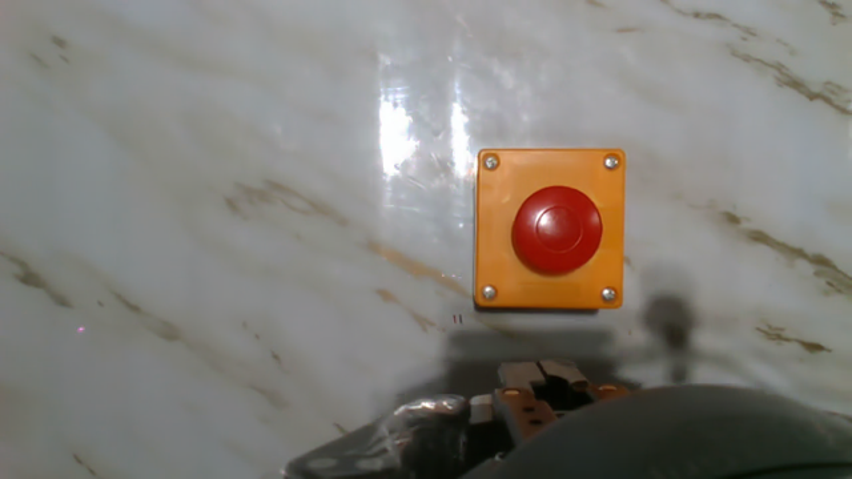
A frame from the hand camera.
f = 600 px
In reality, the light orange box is 7.2 cm wide.
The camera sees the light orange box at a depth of 27.9 cm.
